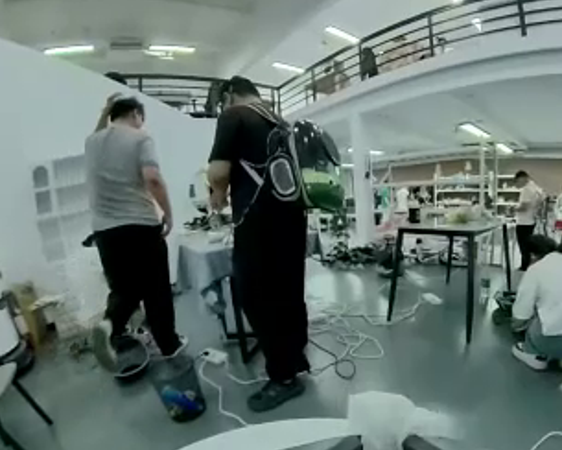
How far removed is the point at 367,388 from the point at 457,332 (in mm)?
1047

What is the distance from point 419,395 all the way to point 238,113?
182.6 cm

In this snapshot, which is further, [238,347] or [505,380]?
[238,347]

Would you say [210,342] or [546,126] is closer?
[210,342]

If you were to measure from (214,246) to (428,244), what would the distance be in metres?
4.021

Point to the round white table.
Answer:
(207, 449)

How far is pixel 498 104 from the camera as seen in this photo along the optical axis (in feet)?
13.619

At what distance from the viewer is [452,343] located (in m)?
1.716

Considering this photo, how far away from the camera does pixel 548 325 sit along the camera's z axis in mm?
972

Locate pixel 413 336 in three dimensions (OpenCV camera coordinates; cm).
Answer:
(105.7, 89.9, 197.1)

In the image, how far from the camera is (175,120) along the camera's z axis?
522.9cm

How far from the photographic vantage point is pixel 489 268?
11.434 feet

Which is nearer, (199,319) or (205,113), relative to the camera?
(199,319)

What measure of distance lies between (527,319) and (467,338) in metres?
0.578

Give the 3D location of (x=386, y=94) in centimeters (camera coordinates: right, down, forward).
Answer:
(175.7, -248.3, 492.1)

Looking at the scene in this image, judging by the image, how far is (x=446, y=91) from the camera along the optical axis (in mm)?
3945

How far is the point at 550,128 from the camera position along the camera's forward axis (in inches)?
194.38

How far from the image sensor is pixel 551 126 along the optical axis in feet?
15.587
